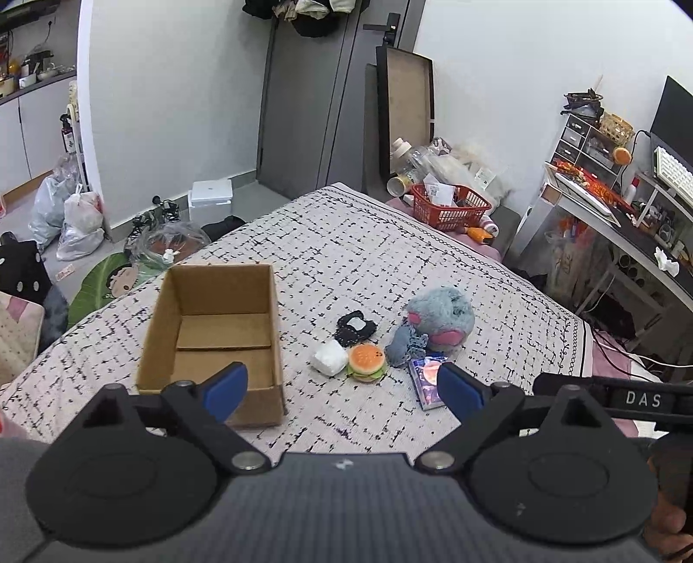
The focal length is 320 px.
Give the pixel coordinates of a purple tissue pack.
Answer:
(426, 381)

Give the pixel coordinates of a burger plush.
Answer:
[366,361]

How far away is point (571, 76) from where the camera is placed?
25.76 inches

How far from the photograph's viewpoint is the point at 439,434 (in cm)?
37.0

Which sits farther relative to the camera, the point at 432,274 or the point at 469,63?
the point at 469,63

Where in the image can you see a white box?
[210,198]

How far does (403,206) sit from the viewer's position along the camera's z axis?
2.830ft

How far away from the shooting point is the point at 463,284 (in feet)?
1.998

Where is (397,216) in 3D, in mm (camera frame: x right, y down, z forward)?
(127, -172, 737)

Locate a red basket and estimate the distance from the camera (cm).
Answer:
(451,212), 74.7 cm

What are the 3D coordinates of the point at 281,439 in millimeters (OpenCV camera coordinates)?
(-72, 176, 345)

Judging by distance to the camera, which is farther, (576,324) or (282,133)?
(282,133)

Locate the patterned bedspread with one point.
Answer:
(347,260)

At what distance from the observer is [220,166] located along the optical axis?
1.499 meters

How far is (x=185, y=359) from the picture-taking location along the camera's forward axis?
1.310 ft

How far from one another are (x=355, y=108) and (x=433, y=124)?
13.97 inches

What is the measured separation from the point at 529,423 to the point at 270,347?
390mm

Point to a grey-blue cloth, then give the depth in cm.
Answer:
(403, 344), 43.2 cm

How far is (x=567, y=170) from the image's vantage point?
68.5 cm

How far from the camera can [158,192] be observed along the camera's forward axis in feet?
4.189

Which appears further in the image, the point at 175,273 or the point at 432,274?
the point at 432,274

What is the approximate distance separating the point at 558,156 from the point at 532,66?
0.339 metres

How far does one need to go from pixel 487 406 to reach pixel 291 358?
1.243 ft
